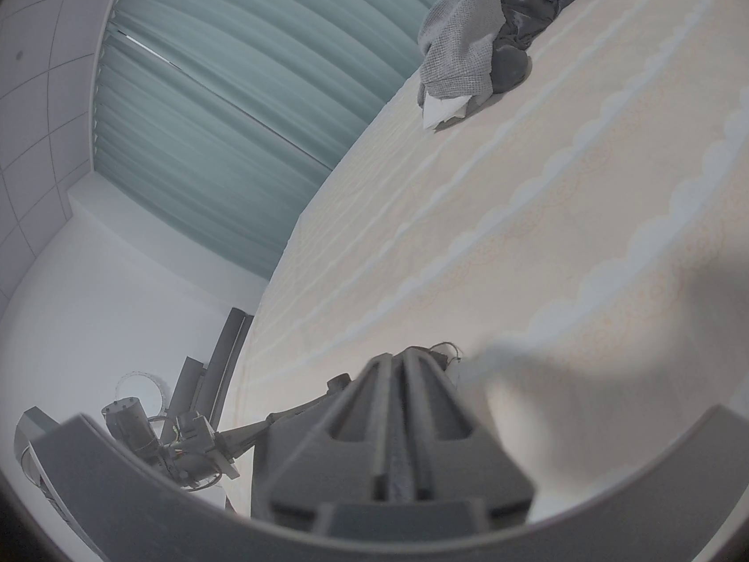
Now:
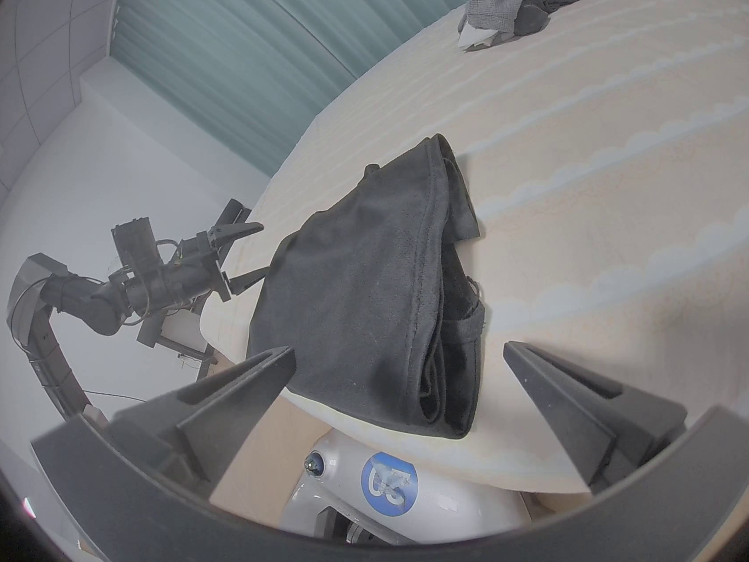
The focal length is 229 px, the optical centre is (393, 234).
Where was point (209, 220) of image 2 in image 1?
[212, 333]
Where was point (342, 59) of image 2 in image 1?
[315, 154]
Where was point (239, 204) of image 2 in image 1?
[241, 312]
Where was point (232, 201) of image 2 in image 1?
[234, 310]
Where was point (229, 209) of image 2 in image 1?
[232, 319]
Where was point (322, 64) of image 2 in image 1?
[296, 162]
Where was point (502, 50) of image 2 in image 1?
[486, 121]
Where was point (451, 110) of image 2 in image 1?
[441, 247]
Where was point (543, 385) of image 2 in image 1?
on the gripper
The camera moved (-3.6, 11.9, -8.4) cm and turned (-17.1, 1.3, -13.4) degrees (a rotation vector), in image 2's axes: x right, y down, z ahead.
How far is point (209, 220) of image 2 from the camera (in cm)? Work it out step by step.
In image 1: (212, 333)
Lens distortion: too large to triangulate
Estimated depth ≈ 195.2 cm
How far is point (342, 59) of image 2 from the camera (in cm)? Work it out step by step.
In image 1: (315, 154)
Lens distortion: too large to triangulate
Estimated depth ≈ 133.0 cm
